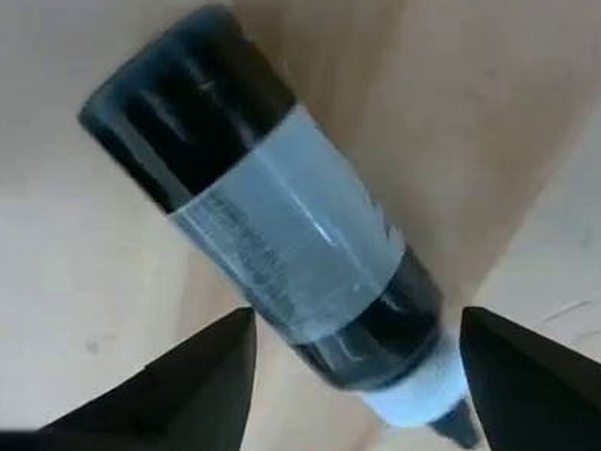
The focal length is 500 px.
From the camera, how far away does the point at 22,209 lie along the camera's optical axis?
0.469 feet

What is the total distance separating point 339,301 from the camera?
0.092 m

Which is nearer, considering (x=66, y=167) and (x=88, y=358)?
(x=66, y=167)

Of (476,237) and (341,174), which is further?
(476,237)

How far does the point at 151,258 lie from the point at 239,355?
0.212ft

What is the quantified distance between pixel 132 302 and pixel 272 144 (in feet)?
0.295

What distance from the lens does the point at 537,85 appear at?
97mm

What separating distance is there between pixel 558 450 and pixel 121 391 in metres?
0.062

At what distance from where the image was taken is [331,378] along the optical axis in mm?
100

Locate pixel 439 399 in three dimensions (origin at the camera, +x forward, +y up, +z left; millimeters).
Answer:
(102, -37, -29)

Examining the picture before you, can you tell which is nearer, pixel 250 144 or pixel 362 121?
pixel 250 144

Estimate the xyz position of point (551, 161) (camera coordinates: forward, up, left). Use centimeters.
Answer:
(10.4, 1.4, -5.4)

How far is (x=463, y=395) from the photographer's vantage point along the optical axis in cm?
10.8

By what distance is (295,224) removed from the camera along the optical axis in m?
0.088

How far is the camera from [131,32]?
0.110 metres

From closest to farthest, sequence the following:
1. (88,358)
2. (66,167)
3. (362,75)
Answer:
(362,75)
(66,167)
(88,358)

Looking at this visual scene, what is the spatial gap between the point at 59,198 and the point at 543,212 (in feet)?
0.407

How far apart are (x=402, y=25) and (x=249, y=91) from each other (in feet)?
0.115

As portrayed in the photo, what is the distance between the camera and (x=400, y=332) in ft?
0.312

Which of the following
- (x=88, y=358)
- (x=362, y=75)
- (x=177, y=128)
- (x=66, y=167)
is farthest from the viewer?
(x=88, y=358)

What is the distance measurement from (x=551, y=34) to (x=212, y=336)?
0.275 feet

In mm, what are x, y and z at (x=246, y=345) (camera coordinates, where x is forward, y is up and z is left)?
(92, -22, 10)

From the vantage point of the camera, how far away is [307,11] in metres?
0.100
